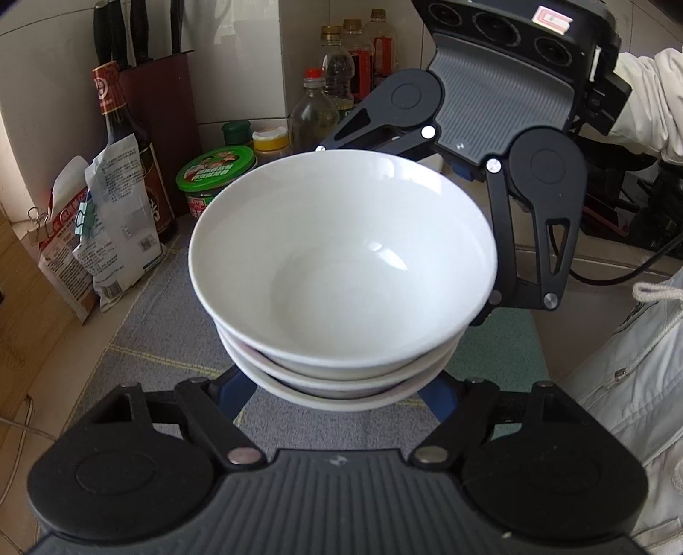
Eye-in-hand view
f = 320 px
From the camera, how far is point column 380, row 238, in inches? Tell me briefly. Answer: The estimated depth of point column 380, row 238 from the camera is 5.9 in.
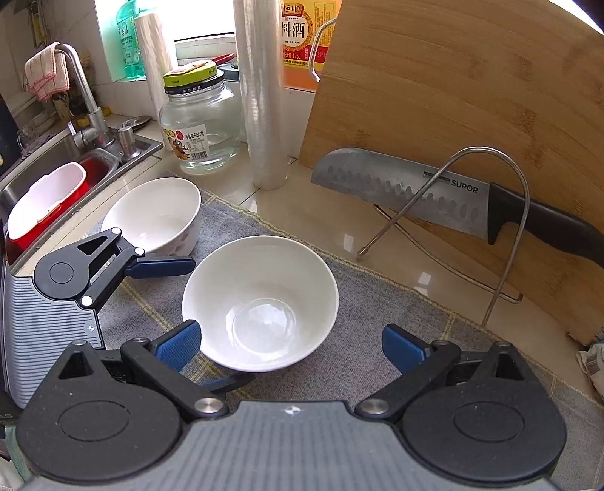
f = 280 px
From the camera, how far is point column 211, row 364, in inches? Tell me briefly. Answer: The estimated depth of point column 211, row 364 from the camera is 8.3 in.
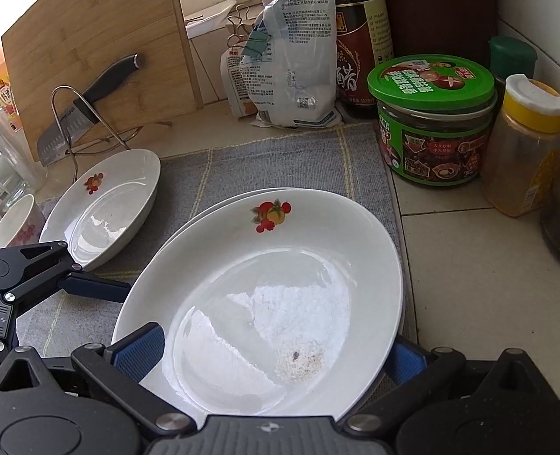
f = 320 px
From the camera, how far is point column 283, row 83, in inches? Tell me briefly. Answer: The estimated depth of point column 283, row 83 from the camera is 11.9 in.
